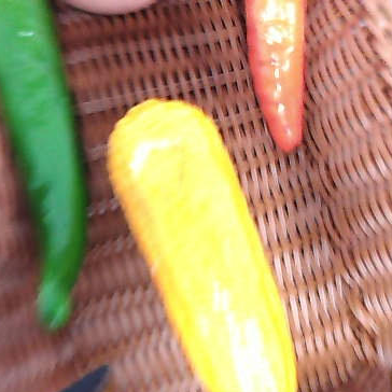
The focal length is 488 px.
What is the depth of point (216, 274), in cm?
18.9
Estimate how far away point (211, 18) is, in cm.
25.2
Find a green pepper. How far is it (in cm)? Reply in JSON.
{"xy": [37, 151], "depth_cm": 20.6}
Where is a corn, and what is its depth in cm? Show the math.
Position in the image: (204, 270)
Edge pixels: (159, 295), (263, 250)
Span in the image = √((263 − 159)² + (295 − 250)²) = 113 px
Physical span ≈ 4.5 cm
Distance = focal length × physical span / span in the image = 488 × 4.5 / 113 = 19.4 cm
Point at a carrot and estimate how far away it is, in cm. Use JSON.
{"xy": [276, 64], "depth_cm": 22.5}
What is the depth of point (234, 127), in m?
0.245
